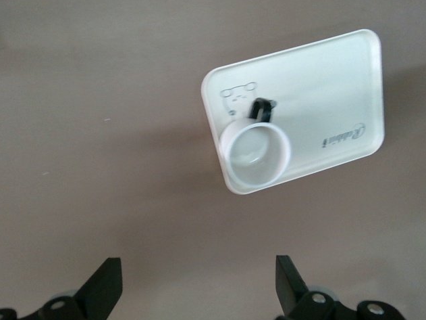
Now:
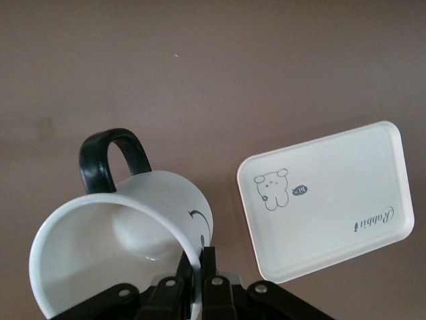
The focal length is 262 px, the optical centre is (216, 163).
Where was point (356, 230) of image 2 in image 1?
[324, 146]
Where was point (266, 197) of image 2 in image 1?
[233, 112]
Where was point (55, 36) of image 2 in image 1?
out of view
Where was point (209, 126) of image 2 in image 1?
[171, 34]
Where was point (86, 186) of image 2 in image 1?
moved
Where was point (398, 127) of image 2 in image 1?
[379, 35]
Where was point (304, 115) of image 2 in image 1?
[275, 22]
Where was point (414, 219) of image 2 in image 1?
[385, 135]
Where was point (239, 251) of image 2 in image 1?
[207, 165]
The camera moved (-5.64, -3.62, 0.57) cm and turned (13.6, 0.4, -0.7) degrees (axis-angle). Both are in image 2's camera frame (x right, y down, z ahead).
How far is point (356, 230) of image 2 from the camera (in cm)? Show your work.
Match in image 1: (324, 146)
Lens distortion: small
With the camera's turn undone = (324, 146) rotated by (-13.6, -0.4, 0.7) degrees = (323, 210)
Parallax in x = 323 − 356 = -33 px
Pixels from centre = 323 − 216 = 107 px
Depth = (focal length × move right − pixels from centre × move ahead) / parallax = (262 × (-5.64) − 107 × 0.57) / (-33) = (-1477.68 − 60.99) / (-33) = -1538.67 / (-33) = 46.6 cm
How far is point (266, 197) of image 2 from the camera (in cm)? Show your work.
Match in image 1: (233, 112)
Lens distortion: small
With the camera's turn undone = (233, 112) rotated by (-13.6, -0.4, 0.7) degrees = (231, 175)
Parallax in x = 231 − 266 = -35 px
Pixels from centre = 231 − 216 = 15 px
Depth = (focal length × move right − pixels from centre × move ahead) / parallax = (262 × (-5.64) − 15 × 0.57) / (-35) = (-1477.68 − 8.55) / (-35) = -1486.23 / (-35) = 42.5 cm
